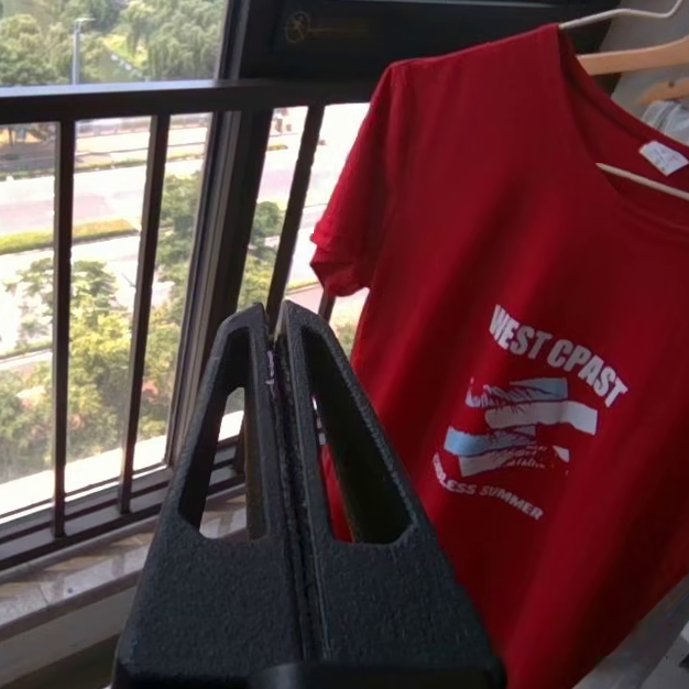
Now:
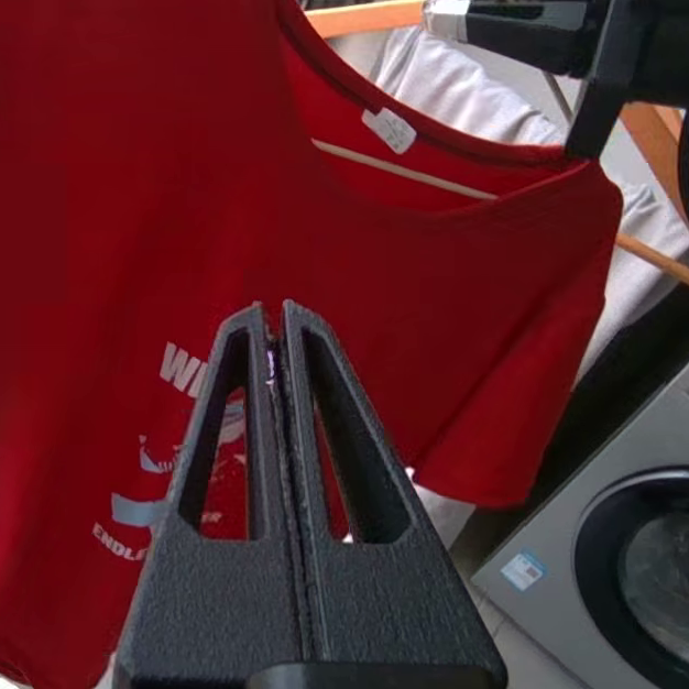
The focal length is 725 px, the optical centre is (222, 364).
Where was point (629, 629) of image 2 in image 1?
out of view
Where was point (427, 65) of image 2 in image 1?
[671, 135]
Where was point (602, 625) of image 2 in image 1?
out of view
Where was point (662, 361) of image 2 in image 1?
out of view
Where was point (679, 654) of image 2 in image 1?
out of view
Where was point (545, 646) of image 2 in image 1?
out of view
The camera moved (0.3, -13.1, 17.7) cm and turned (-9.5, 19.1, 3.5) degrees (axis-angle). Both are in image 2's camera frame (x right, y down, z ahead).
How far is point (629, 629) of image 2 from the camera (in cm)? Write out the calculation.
Match in image 1: out of view, so can't triangulate
Estimated depth: about 146.5 cm
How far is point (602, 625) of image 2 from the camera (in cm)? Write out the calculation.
Match in image 1: out of view, so can't triangulate
Estimated depth: about 148.6 cm
